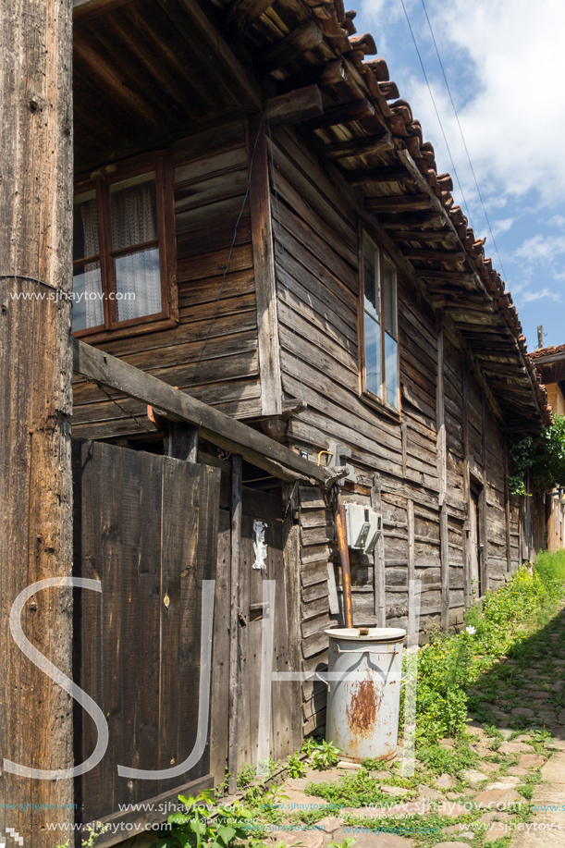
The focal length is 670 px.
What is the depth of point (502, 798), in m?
4.082
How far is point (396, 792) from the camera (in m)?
4.160
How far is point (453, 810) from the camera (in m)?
3.912
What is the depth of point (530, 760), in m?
4.707
